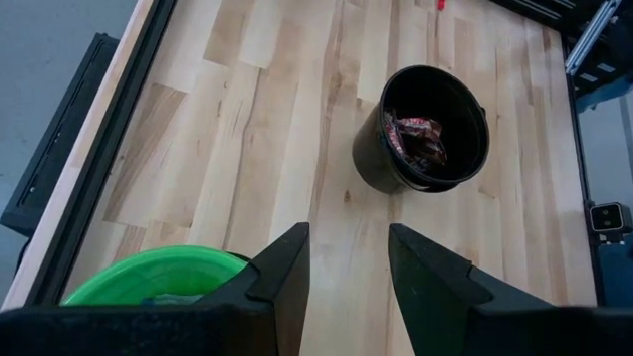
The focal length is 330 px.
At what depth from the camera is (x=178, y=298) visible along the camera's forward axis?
1.037ft

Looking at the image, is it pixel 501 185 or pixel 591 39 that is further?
pixel 591 39

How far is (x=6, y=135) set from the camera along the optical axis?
105.9cm

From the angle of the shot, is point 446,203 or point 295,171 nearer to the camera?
point 295,171

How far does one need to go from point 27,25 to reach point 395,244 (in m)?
1.620

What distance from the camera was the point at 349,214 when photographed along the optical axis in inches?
16.79

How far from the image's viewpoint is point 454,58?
0.574 meters

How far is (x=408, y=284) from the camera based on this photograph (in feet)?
0.285

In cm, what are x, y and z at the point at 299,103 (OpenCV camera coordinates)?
(-2.3, -10.4, 45.3)

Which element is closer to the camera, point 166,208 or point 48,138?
point 166,208

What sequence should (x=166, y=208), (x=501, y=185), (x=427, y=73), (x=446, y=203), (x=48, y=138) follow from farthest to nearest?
(x=48, y=138) → (x=501, y=185) → (x=446, y=203) → (x=427, y=73) → (x=166, y=208)

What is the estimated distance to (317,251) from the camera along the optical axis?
399 millimetres

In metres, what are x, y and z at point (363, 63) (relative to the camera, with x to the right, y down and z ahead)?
(0.073, -0.178, 0.507)

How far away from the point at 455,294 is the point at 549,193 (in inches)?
24.14

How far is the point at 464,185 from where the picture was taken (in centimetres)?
49.8

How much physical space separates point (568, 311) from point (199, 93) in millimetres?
433

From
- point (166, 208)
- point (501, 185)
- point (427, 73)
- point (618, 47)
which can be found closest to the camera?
point (166, 208)

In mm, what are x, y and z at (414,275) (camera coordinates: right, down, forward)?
(25, 25, 83)

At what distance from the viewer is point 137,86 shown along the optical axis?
379 mm

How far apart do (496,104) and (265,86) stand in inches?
16.24

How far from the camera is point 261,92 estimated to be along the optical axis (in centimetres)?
44.0

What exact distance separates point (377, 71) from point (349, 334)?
37.9 cm
